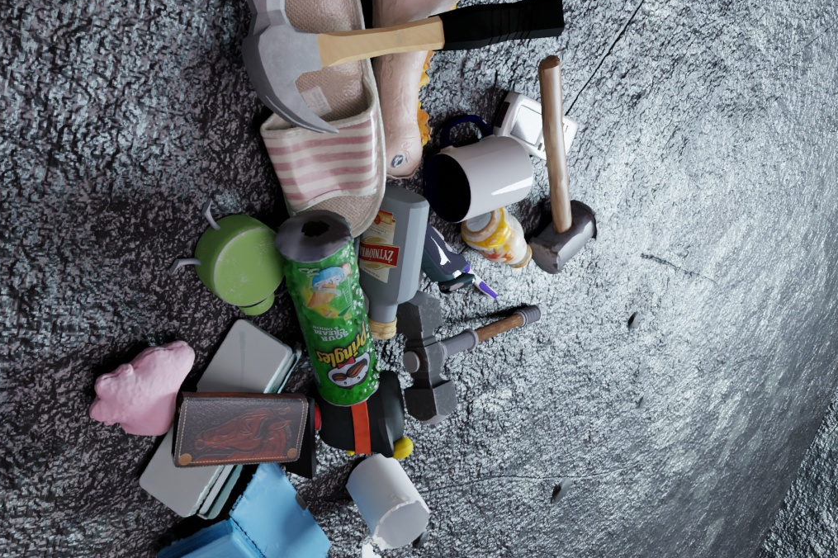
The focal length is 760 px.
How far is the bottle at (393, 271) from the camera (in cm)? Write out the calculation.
Edges: (399, 186), (378, 340)
Physical size parallel to the image plane: about 16.3 cm
Apparent size = sqrt((399 - 378)^2 + (340 - 186)^2) = 155 px
Distance from the camera = focal length * physical size / apparent size = 760 * 16.3 / 155 = 79.9 cm
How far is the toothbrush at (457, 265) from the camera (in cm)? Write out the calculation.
Edges: (426, 229), (496, 299)
Physical size parallel to the image plane: about 12.2 cm
Apparent size = sqrt((496 - 426)^2 + (299 - 229)^2) = 99 px
Distance from the camera = focal length * physical size / apparent size = 760 * 12.2 / 99 = 93.7 cm
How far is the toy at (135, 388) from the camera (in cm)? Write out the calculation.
Edges: (176, 340), (141, 435)
Physical size parallel to the image plane: about 9.3 cm
Apparent size = sqrt((176 - 141)^2 + (435 - 340)^2) = 101 px
Distance from the camera = focal length * physical size / apparent size = 760 * 9.3 / 101 = 70.0 cm
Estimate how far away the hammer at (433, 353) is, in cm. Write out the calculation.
Edges: (398, 316), (540, 316)
Physical size parallel to the image plane: about 18.3 cm
Apparent size = 540 - 398 = 142 px
Distance from the camera = focal length * physical size / apparent size = 760 * 18.3 / 142 = 97.9 cm
